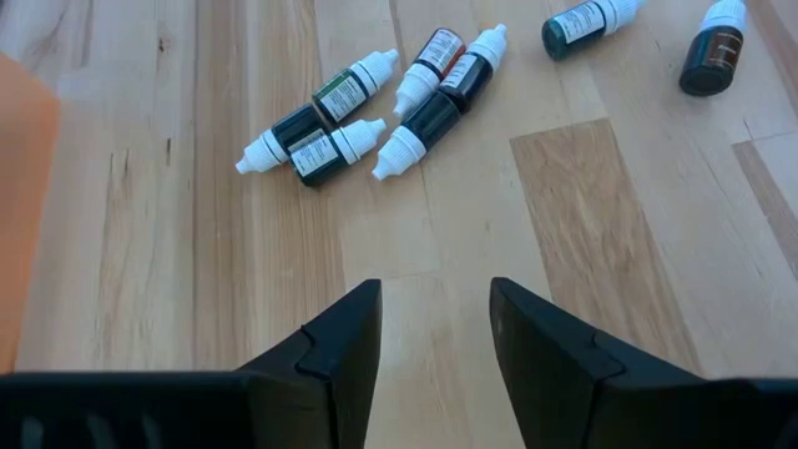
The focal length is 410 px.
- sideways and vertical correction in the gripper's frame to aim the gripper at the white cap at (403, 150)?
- left: 1.0 cm, then up: 2.6 cm
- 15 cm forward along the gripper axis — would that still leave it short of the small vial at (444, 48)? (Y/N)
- N
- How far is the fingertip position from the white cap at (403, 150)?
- 9.3 cm
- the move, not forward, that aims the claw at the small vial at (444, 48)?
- right: 1.0 cm, then up: 7.1 cm
